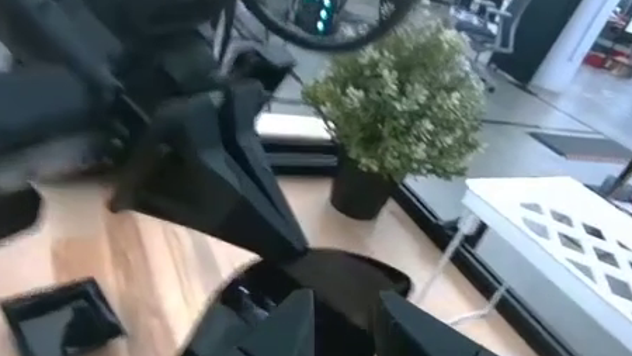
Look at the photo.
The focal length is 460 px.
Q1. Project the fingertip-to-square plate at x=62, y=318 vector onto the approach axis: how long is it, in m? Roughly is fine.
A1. 0.18

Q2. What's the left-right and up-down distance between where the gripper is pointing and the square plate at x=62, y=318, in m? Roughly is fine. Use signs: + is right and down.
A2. -0.18, 0.11

